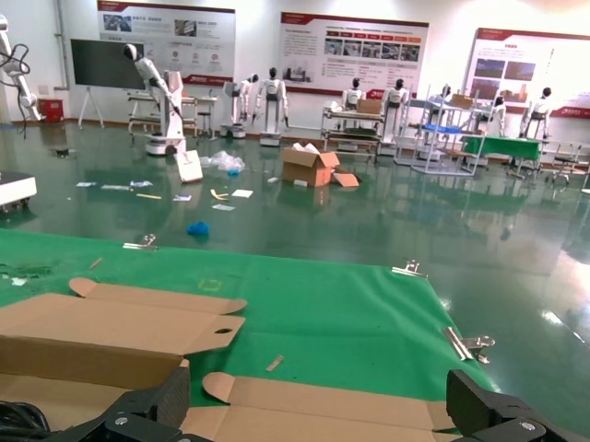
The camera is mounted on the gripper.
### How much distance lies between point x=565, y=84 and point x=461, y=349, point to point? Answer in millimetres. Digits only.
6862

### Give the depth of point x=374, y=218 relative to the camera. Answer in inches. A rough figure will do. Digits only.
140

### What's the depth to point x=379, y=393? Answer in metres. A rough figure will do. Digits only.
0.45

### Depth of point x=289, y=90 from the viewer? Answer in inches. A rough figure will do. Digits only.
244

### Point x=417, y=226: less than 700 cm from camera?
yes

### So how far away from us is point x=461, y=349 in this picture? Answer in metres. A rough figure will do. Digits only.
0.54

